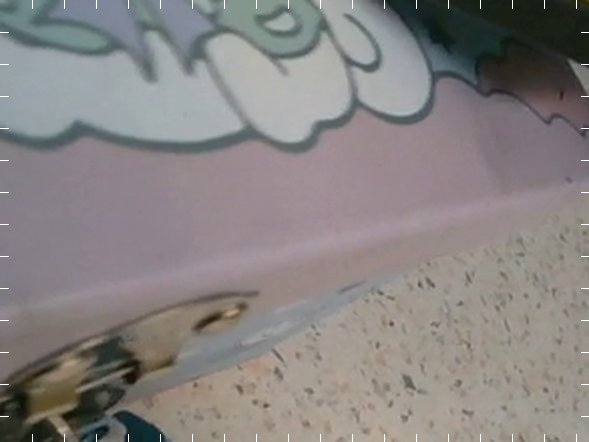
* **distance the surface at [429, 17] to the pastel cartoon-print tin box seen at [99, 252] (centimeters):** 5.0
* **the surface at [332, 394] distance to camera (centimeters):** 16.3
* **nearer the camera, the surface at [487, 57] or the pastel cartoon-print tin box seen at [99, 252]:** pastel cartoon-print tin box seen at [99, 252]
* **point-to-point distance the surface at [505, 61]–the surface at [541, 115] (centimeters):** 0.7
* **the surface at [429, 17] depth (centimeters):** 8.3
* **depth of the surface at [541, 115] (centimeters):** 8.9
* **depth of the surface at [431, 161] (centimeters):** 7.3
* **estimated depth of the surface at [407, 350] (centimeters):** 18.7
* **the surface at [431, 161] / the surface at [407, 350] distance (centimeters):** 12.1
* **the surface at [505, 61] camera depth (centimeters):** 9.0
